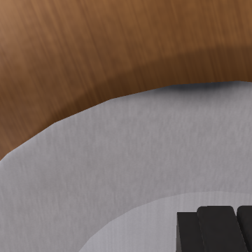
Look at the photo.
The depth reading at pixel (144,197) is 6.8 inches.
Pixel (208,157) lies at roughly 6.2 inches from the camera.
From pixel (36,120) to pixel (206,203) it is 3.1 inches.
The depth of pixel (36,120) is 6.6 inches.
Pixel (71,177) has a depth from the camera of 6.3 inches.
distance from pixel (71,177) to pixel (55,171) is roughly 0.3 inches
